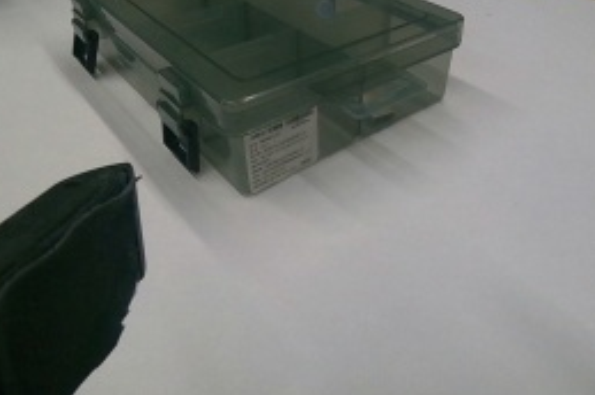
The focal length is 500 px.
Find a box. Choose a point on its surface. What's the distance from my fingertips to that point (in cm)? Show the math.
Where the fingertips would meet: at (380, 185), depth ≈ 11.2 cm
Box: at (279, 53), depth ≈ 21.7 cm
Forward = object depth - fingertip depth = 21.7 - 11.2 = 10.5 cm
Right of the fingertips ≈ -3.6 cm
Down from the fingertips ≈ -4.9 cm
Total distance = √(forward² + right² + down²) = √(10.5² + (-3.6)² + (-4.9)²) = 12.1 cm
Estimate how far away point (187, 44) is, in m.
0.216
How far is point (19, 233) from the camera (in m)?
0.063
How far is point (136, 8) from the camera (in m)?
0.249
